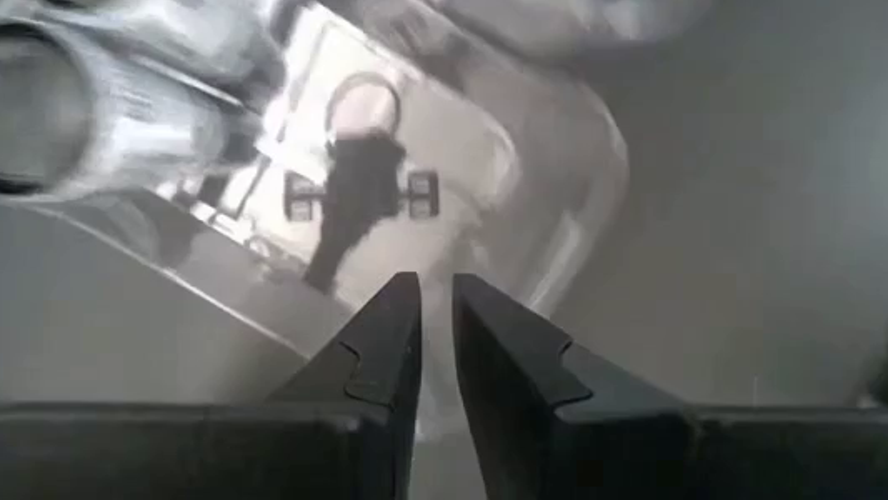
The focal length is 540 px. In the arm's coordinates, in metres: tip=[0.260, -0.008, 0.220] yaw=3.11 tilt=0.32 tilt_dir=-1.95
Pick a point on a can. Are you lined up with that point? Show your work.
Can: pixel (54, 122)
Where the gripper would land: (373, 218)
Offset right in the image ≈ -0.110 m
Offset up in the image ≈ 0.043 m
Image right, in the arm's axes = (cos(yaw), sin(yaw)) = (cos(3.11), sin(3.11)) = (-1.000, 0.032)
Image up, in the arm's axes = (-sin(yaw), cos(yaw)) = (-0.032, -1.000)
Move = offset right × image right + offset up × image up = -0.110 × (-1.000, 0.032) + 0.043 × (-0.032, -1.000) = (0.109, -0.047) m
Goal = tip + move = (0.260, -0.008) + (0.109, -0.047) = (0.369, -0.055) m
Distance to move = √(0.109² + (-0.047)²) = 0.119 m
Lined up (within 0.02 m)? 0.119 ≥ 0.02, so no
